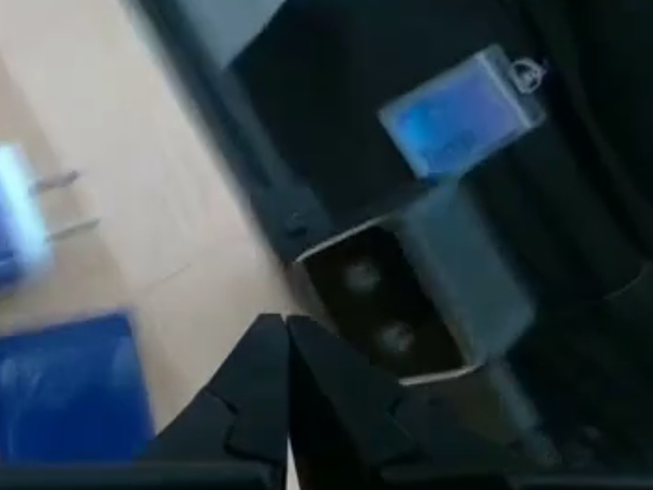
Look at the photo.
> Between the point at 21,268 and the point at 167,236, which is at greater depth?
point at 167,236
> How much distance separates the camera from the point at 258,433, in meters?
0.064
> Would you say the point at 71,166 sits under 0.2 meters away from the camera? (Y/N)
Y
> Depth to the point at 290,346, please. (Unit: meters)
0.092
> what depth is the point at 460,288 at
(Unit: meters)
0.148
